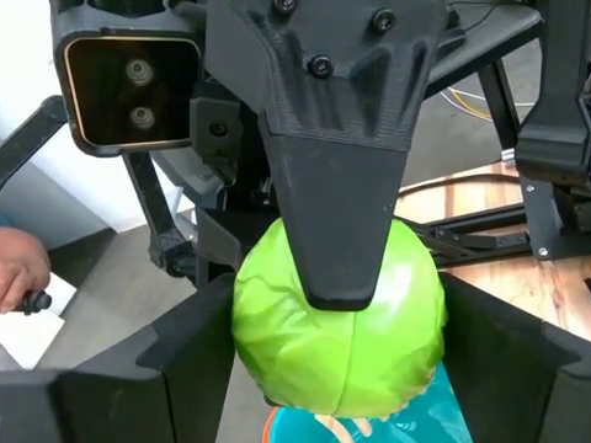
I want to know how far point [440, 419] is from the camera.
0.421 m.
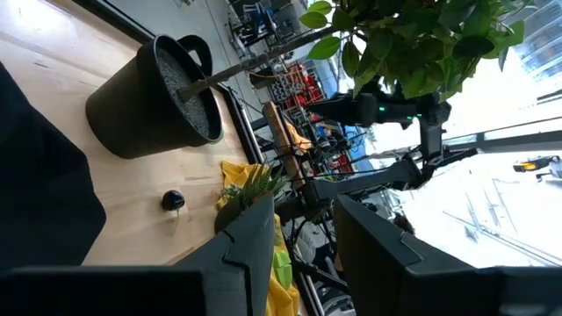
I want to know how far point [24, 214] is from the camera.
0.177 m.
